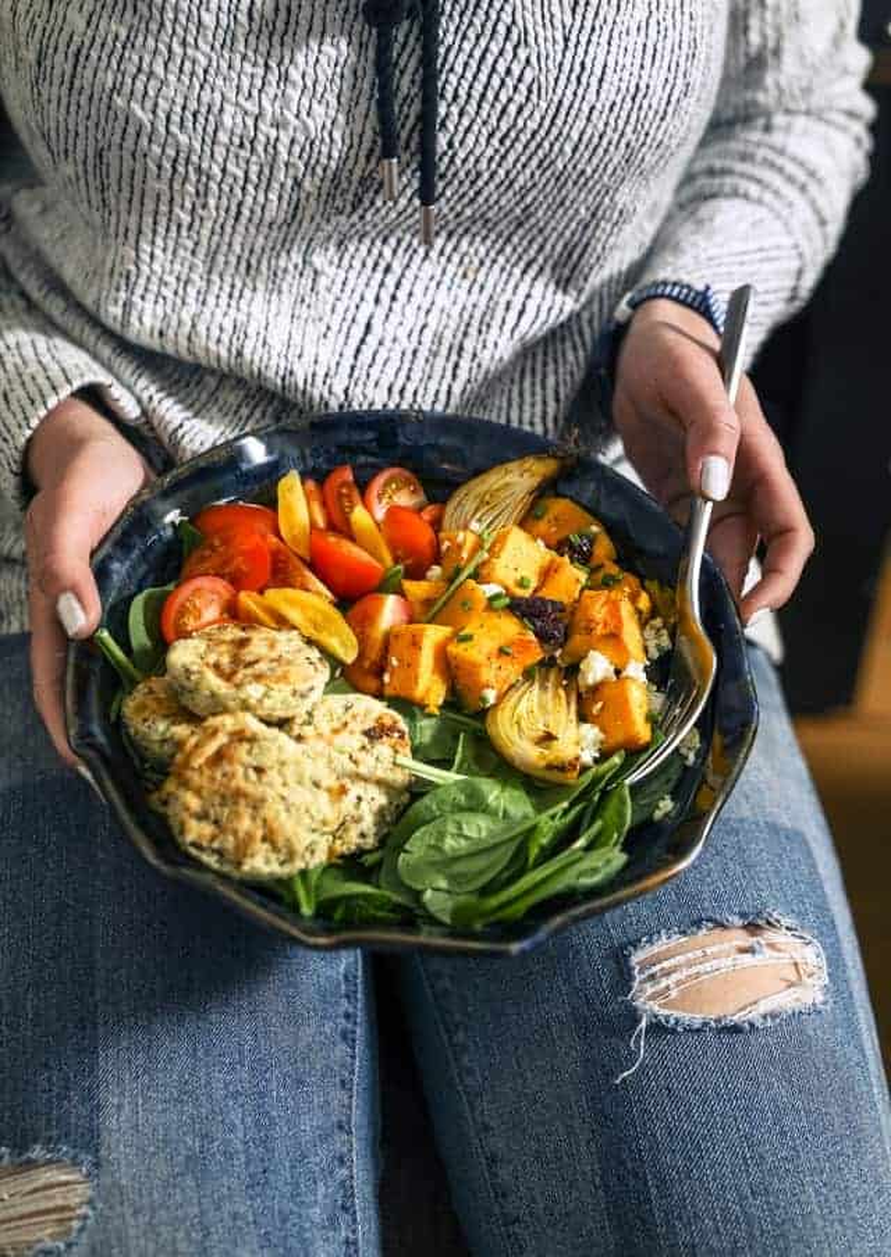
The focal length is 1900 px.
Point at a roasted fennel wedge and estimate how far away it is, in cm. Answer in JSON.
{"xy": [500, 493], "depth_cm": 76.6}
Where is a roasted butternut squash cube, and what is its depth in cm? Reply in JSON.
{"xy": [490, 657], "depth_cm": 71.4}
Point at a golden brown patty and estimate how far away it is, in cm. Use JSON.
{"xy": [251, 799], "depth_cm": 66.2}
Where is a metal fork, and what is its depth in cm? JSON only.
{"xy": [689, 568], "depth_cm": 72.9}
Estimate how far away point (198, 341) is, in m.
0.806
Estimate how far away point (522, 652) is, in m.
0.721
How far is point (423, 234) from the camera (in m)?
0.806
